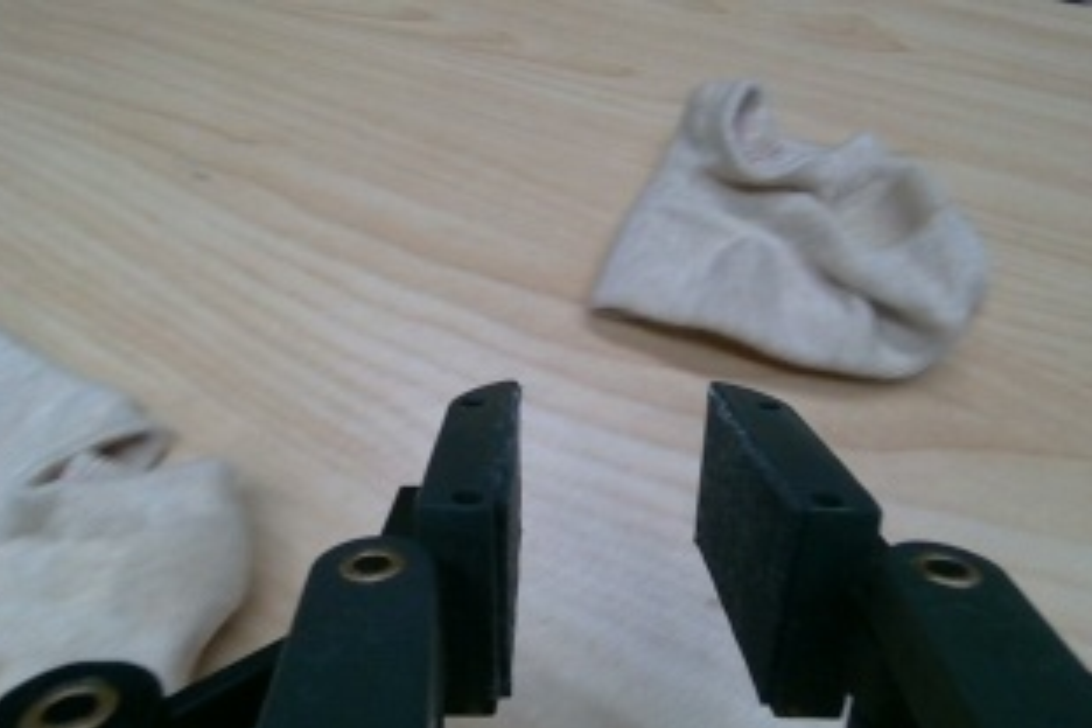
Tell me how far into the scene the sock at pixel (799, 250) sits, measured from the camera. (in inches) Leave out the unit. 7
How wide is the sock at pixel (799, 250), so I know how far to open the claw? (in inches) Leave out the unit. 3
